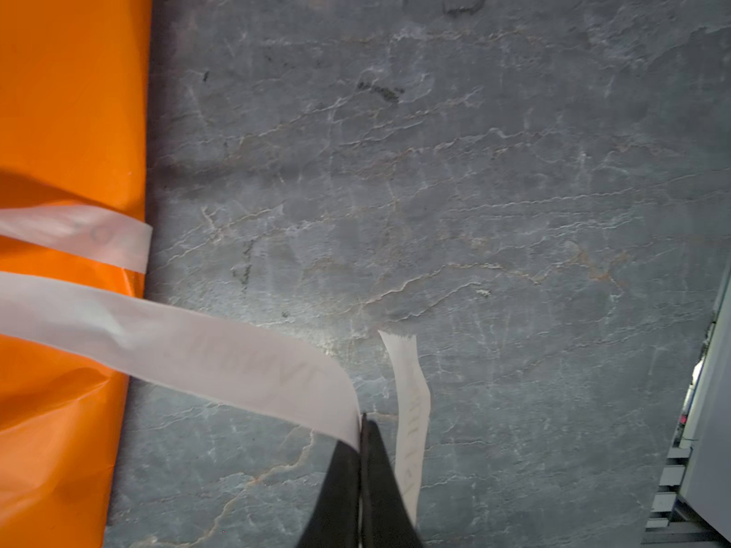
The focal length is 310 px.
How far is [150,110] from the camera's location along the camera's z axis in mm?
176

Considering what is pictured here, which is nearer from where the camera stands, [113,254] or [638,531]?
[113,254]

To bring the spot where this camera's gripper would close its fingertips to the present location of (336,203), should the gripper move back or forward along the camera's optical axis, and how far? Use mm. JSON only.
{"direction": "forward", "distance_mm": 102}

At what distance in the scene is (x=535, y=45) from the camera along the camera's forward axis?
0.186 metres

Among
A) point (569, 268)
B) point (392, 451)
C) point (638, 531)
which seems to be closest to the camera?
point (569, 268)

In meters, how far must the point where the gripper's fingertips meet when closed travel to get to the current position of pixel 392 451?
0.176

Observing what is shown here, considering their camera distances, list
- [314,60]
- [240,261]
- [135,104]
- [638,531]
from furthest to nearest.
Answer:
[638,531] > [240,261] > [314,60] > [135,104]

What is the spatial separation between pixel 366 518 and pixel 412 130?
186 mm

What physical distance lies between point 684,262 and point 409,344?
210mm

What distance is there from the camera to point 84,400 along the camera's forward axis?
181mm

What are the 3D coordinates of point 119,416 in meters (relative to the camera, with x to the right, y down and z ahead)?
(-0.164, 0.089, 0.203)

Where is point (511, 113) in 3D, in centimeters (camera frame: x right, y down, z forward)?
(9.2, -9.6, 19.5)

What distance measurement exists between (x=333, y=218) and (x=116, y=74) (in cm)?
12.8

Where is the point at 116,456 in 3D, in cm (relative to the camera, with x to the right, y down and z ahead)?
(-18.7, 12.8, 23.0)

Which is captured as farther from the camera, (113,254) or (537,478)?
(537,478)

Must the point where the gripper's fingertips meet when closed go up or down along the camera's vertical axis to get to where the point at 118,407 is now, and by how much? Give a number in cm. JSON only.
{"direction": "down", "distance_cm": 3.4}

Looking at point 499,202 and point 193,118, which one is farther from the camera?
point 499,202

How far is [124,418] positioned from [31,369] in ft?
0.229

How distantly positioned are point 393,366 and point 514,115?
178mm

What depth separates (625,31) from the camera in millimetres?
189

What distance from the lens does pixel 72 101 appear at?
0.475 ft

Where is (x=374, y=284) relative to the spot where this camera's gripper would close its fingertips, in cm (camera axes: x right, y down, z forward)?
(1.0, -4.1, 11.8)

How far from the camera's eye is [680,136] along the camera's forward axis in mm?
209

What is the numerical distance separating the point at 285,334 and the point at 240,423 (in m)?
0.076

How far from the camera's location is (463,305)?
22.4 centimetres

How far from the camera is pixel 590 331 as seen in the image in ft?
0.783

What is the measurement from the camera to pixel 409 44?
7.08 inches
